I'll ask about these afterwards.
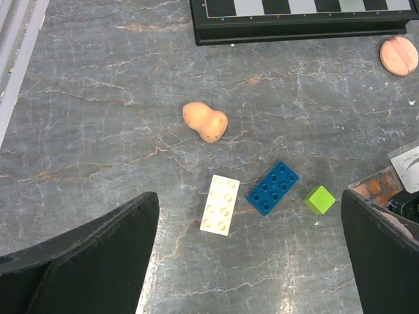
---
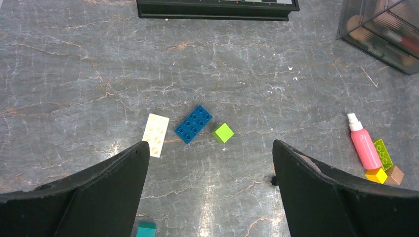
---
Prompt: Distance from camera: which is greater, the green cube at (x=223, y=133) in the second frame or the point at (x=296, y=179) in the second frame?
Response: green cube at (x=223, y=133) in the second frame

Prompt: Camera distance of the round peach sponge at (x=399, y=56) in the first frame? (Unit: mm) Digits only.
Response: 418

